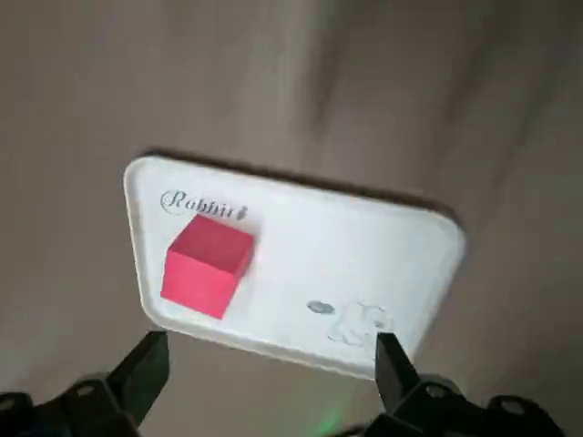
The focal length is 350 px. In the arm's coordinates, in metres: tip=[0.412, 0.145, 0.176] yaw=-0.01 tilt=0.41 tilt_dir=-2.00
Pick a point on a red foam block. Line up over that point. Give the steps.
Red foam block: pixel (208, 265)
Spot straight below the gripper: (319, 191)
Gap right in the picture ≈ -0.085 m
Gap up in the picture ≈ -0.050 m
Picture right, in the arm's axes = (cos(yaw), sin(yaw)) = (cos(-0.01), sin(-0.01)) = (1.000, -0.010)
Picture up, in the arm's axes = (-sin(yaw), cos(yaw)) = (0.010, 1.000)
Move = gap right × picture right + gap up × picture up = -0.085 × (1.000, -0.010) + (-0.050) × (0.010, 1.000) = (-0.086, -0.049) m
New position = tip + move = (0.412, 0.145) + (-0.086, -0.049) = (0.326, 0.096) m
Distance to move = √((-0.086)² + (-0.049)²) = 0.099 m
Lined up to begin with (within 0.02 m)? 0.099 ≥ 0.02, so no
